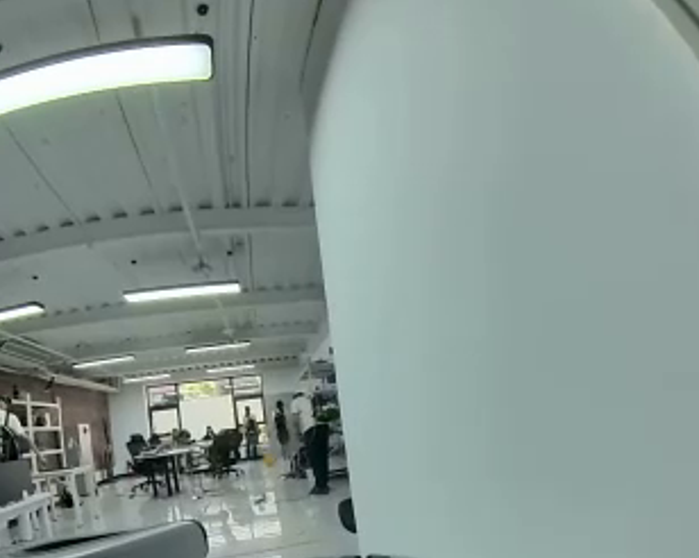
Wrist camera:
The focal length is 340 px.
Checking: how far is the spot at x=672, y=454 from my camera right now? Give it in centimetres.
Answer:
Depth: 21.3 cm.
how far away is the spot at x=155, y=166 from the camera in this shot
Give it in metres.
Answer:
About 2.582 m from the camera.
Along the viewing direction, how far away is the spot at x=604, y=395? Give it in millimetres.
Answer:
Its depth is about 301 mm.
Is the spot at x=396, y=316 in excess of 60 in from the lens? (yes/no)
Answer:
no
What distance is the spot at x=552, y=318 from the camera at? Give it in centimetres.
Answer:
It's roughly 39.0 cm from the lens.
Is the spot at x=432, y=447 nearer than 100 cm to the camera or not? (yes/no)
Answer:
yes
